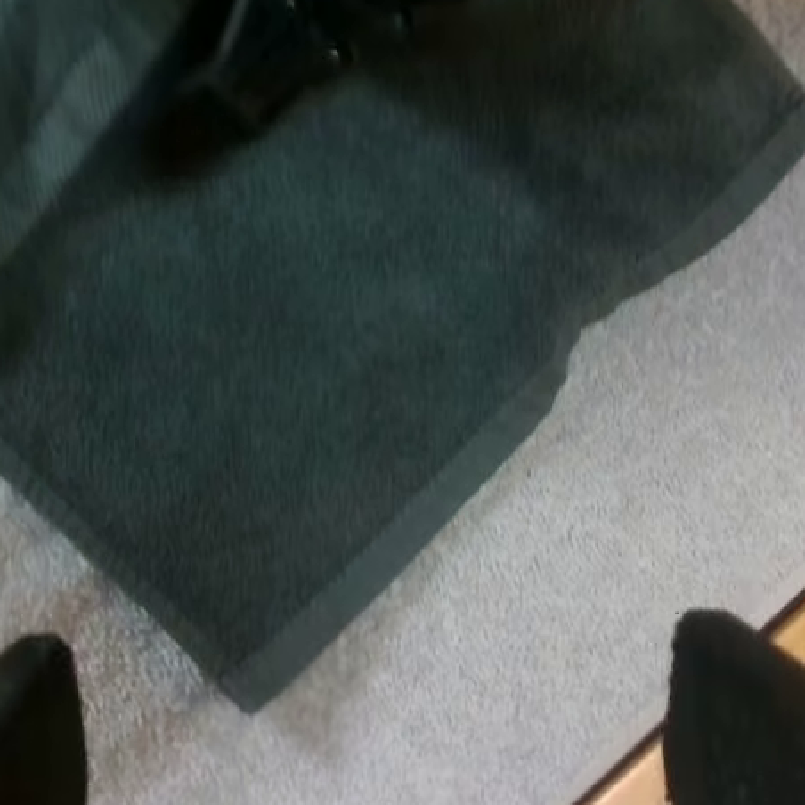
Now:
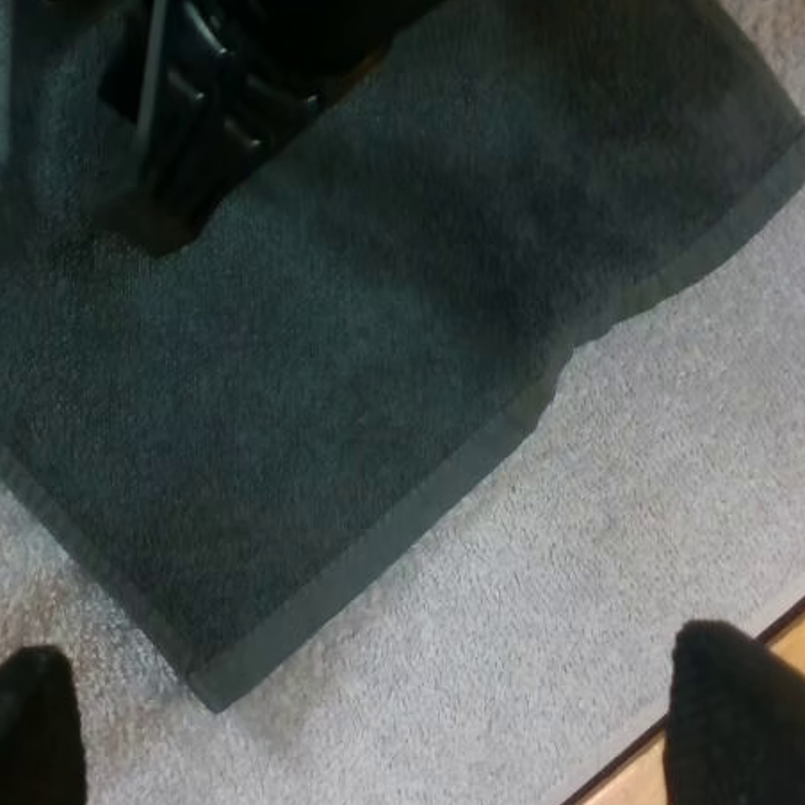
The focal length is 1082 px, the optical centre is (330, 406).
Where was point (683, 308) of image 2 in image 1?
[689, 284]
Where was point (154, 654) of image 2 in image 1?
[178, 656]
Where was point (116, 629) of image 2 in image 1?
[140, 633]
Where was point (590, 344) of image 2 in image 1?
[597, 324]
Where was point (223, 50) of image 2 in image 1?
moved
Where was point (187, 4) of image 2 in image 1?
moved
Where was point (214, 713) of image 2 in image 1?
[245, 713]
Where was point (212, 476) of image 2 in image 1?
[227, 477]
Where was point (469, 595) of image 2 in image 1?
[490, 582]
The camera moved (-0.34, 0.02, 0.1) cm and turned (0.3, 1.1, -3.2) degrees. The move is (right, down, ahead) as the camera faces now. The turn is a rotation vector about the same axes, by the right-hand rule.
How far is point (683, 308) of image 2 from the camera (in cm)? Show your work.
In image 1: (689, 284)
Lens distortion: small
Corrected for the turn = (689, 284) rotated by (-0.3, -1.1, 3.2) degrees = (672, 310)
Parallax in x = 672 - 683 = -11 px
Pixels from centre = 672 - 330 = 342 px
Depth = (focal length * move right - pixels from centre * move ahead) / parallax = (1082 * (-0.34) - 342 * 0.1) / (-11) = (-367.88 - 34.2) / (-11) = -402.08 / (-11) = 36.6 cm
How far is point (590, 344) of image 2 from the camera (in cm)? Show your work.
In image 1: (597, 324)
Lens distortion: small
Corrected for the turn = (597, 324) rotated by (-0.3, -1.1, 3.2) degrees = (579, 344)
Parallax in x = 579 - 590 = -11 px
Pixels from centre = 579 - 330 = 249 px
Depth = (focal length * move right - pixels from centre * move ahead) / parallax = (1082 * (-0.34) - 249 * 0.1) / (-11) = (-367.88 - 24.9) / (-11) = -392.78 / (-11) = 35.7 cm
